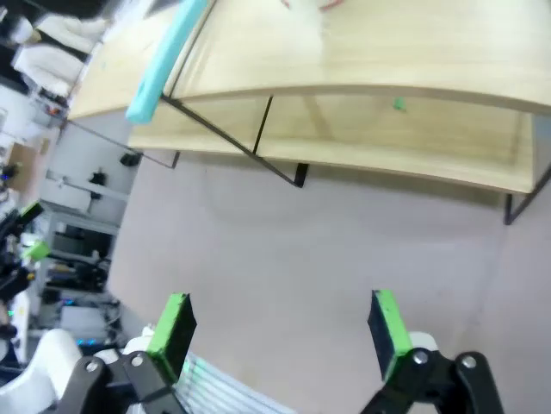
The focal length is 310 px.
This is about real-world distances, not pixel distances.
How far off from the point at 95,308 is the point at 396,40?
8.723ft

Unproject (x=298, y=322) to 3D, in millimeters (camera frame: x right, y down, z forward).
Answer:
(42, 205, 559)

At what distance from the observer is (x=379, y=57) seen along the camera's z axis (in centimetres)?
21.1

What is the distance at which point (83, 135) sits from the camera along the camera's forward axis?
3.425m

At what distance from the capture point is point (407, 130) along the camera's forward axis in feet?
1.209

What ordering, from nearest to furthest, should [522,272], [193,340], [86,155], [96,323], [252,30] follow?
1. [252,30]
2. [522,272]
3. [193,340]
4. [96,323]
5. [86,155]

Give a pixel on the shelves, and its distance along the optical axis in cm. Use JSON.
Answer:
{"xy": [387, 52], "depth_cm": 20.9}

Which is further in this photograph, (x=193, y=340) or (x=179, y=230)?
(x=179, y=230)

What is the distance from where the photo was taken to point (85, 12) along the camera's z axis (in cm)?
419.0

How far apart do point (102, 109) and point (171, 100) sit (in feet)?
0.715

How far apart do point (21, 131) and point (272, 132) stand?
252.59 inches

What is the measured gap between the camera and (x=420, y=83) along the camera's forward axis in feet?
0.625

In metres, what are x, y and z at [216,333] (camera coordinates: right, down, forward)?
(-0.131, 0.266, 0.645)

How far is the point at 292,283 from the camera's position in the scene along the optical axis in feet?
1.912

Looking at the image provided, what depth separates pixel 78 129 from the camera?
360.8 cm

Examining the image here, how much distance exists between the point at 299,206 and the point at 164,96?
1.173 ft

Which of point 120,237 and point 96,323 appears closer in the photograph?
point 120,237

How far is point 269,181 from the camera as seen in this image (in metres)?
0.659
